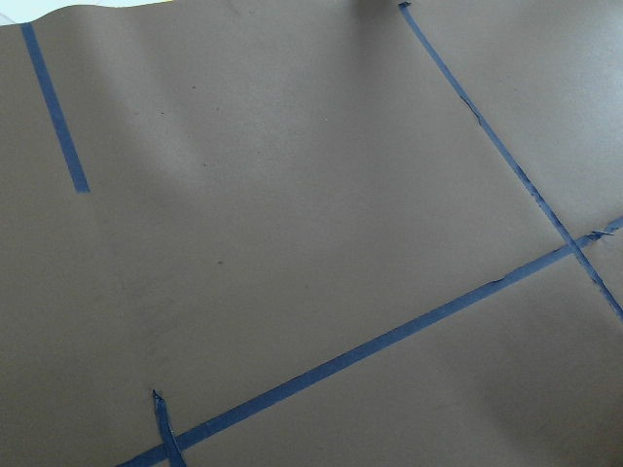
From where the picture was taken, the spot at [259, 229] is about 383 millimeters away.
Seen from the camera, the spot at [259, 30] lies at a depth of 479 millimeters.
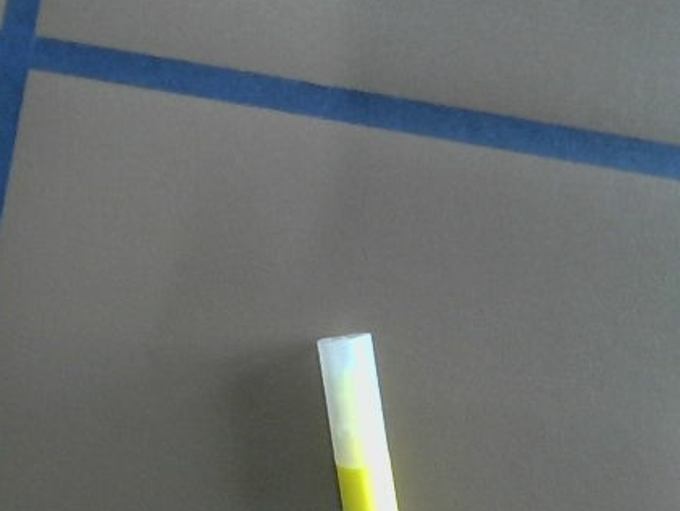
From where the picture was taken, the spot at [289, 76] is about 222 millimeters away.
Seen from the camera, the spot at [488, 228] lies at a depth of 222 millimeters.
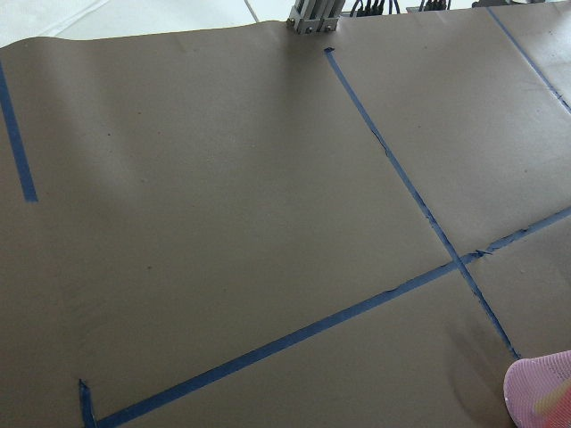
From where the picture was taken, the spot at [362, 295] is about 430 millimeters away.
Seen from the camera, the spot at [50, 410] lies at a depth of 312 millimeters.
